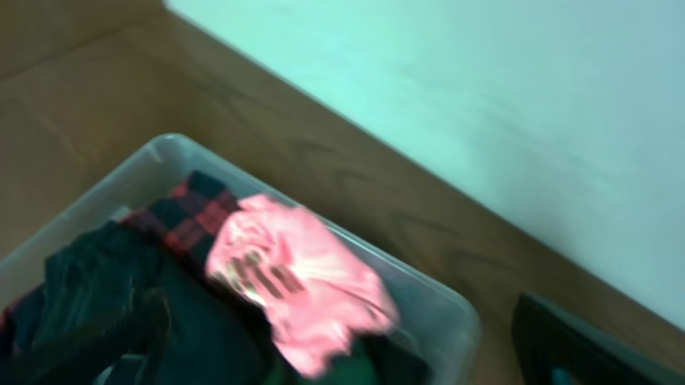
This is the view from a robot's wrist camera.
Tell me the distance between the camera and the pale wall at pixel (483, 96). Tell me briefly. Around 41.8cm.
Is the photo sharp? No, the whole image is quite blurry.
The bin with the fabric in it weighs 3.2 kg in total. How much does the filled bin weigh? The filled bin weighs 3.2 kg.
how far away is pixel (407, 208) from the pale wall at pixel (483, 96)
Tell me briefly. Approximately 18.7cm.
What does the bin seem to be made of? Translucent plastic
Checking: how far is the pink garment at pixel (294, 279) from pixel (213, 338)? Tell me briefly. Straight line: 8.8cm.
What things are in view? A clear bin holding pink, dark and plaid fabric sits on a brown wood-look surface beside a pale area, with dark gripper parts at the edges.
